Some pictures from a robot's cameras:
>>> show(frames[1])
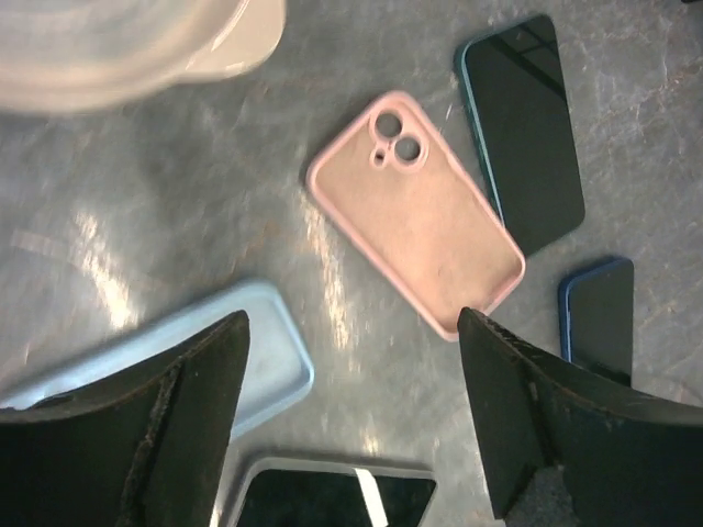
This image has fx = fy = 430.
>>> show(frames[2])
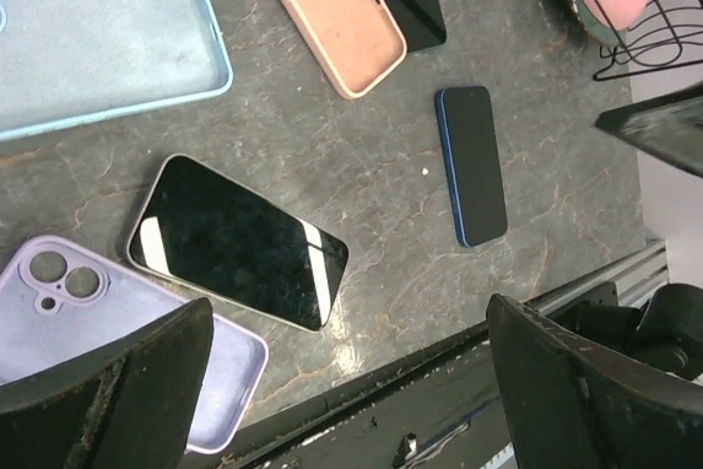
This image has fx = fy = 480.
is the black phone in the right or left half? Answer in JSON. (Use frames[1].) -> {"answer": "right"}
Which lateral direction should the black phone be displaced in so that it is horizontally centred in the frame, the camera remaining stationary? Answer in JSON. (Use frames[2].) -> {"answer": "right"}
